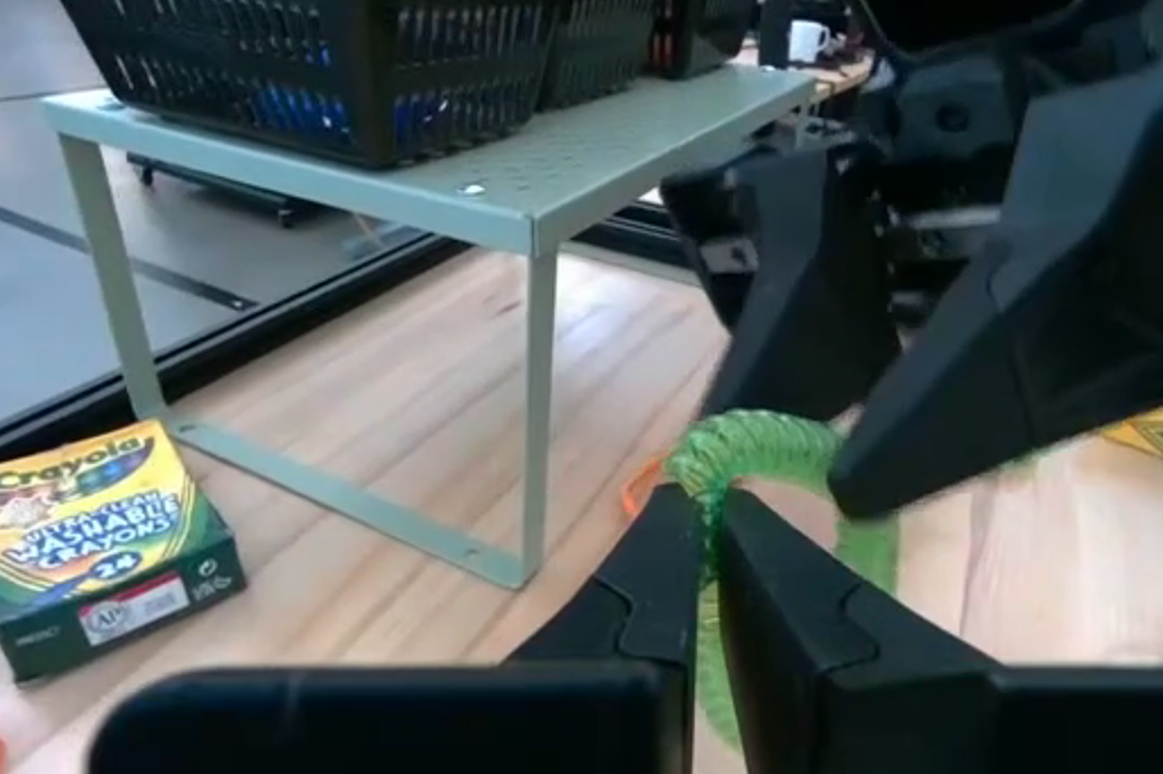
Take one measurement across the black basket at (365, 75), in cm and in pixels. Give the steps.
Physical span ≈ 15.7 cm
Opposite edges: (105, 76), (541, 76)
Span in pixels = 541 − 105 = 436 px
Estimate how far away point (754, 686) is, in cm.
8.0
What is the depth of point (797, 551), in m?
0.082
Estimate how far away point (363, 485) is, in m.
0.335
